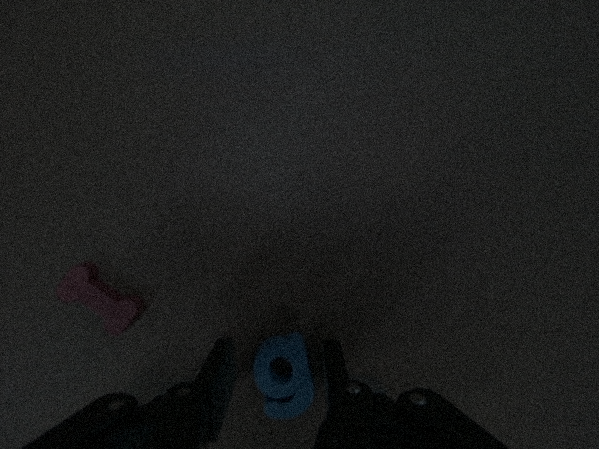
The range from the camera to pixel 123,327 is 14.5 cm.
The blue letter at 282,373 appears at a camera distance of 15.7 cm.
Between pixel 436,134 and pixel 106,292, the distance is 15.2 cm.
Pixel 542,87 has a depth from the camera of 15.3 cm.
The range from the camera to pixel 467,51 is 15.1 cm.
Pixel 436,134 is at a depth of 15.3 cm.
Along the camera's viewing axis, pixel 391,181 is 15.3 cm out.
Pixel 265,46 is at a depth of 14.7 cm.
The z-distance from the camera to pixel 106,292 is 14.6 cm.
